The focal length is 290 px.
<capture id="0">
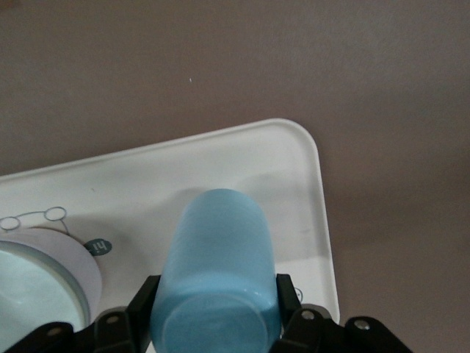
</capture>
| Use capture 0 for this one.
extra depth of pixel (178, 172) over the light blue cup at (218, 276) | 4.7 in |
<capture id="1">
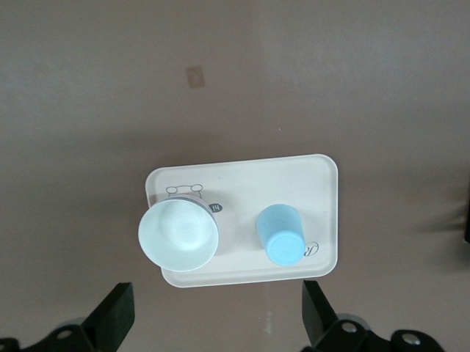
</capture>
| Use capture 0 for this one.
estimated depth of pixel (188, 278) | 4.6 in |
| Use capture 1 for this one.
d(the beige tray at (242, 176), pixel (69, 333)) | 14.4 in |
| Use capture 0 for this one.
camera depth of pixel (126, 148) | 9.0 in |
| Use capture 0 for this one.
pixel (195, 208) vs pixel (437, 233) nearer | pixel (195, 208) |
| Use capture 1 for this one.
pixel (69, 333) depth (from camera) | 4.1 in |
